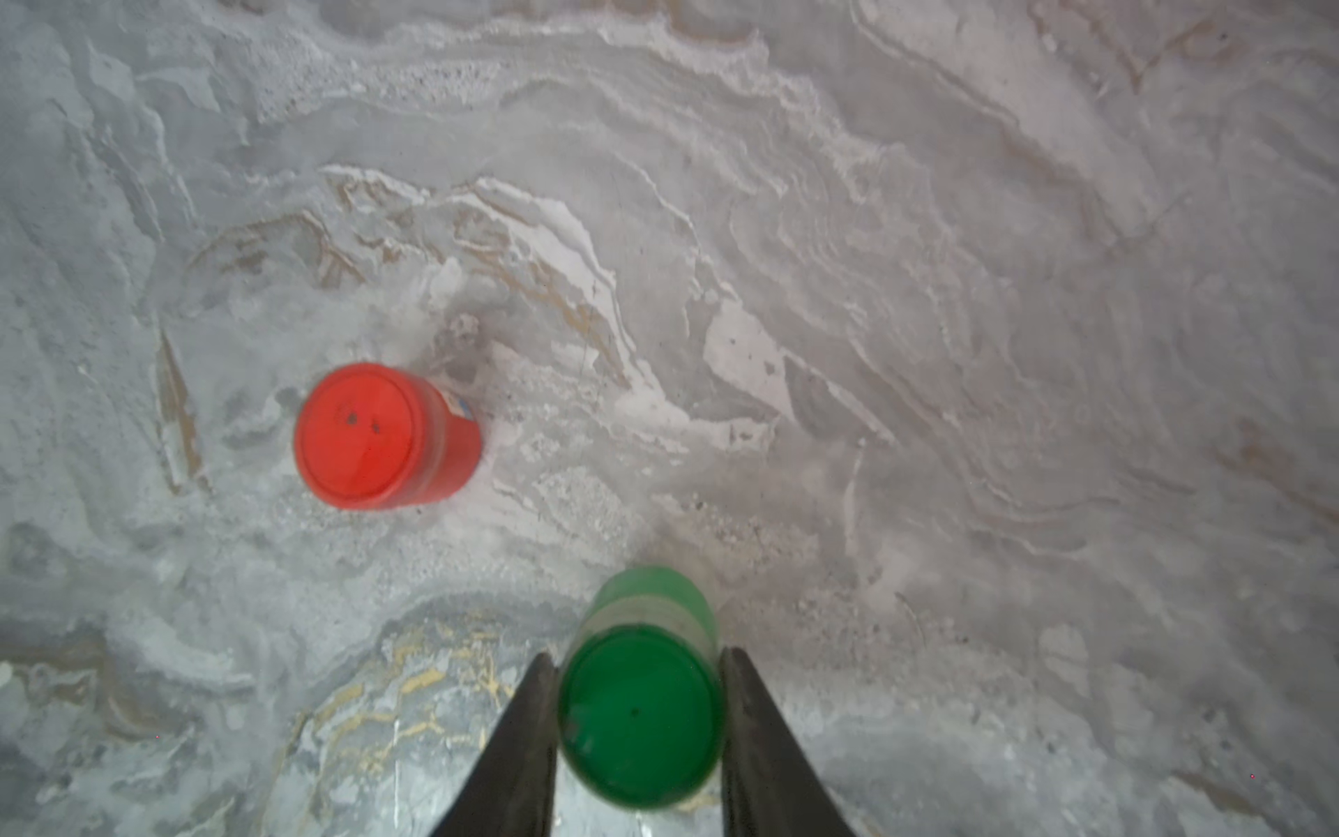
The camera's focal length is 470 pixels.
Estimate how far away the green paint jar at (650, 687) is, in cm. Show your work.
Actual span ≈ 2.7 cm
Edge pixels: (559, 695), (719, 681)
Apparent span = √((719 − 559)² + (695 − 681)²) = 161 px
Depth = focal length × actual span ÷ apparent span = 470 × 2.7 ÷ 161 = 7.9 cm
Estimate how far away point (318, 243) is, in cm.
15.9
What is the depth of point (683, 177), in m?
0.149
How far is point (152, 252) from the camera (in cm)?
16.6
